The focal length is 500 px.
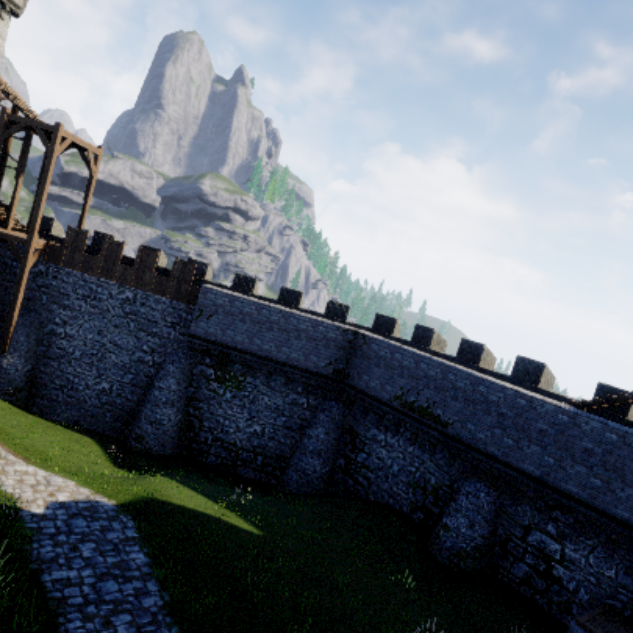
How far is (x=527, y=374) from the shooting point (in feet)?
73.0

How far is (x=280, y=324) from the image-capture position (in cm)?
2482

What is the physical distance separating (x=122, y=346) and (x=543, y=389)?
20.4 meters

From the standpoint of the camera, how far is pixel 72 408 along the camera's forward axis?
1043 inches

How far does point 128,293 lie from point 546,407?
20179 mm

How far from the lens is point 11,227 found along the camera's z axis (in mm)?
30069

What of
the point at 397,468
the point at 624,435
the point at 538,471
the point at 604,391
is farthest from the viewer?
the point at 397,468

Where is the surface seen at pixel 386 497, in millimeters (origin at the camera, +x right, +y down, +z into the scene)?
(3089, 8027, 21995)

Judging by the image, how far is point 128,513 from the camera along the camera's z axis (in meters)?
14.6

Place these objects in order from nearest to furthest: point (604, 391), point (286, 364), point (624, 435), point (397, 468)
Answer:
point (624, 435) < point (604, 391) < point (397, 468) < point (286, 364)

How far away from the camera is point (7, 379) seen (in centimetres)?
2534

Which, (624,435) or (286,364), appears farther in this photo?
(286,364)

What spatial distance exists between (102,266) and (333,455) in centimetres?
1534

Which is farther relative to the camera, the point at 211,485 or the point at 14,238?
the point at 14,238

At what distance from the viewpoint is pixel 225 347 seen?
25.2 meters

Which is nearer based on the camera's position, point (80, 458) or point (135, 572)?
point (135, 572)

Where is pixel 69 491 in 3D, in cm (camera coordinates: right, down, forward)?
(-762, 542, 1524)

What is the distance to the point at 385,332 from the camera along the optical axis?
28582mm

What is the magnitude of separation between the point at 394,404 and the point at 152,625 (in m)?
13.5

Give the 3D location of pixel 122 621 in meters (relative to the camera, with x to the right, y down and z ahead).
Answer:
(-4.20, 6.61, 10.69)

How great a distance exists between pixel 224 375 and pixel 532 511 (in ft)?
50.0

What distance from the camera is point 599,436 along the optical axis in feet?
52.0

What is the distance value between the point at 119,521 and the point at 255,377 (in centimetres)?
1180
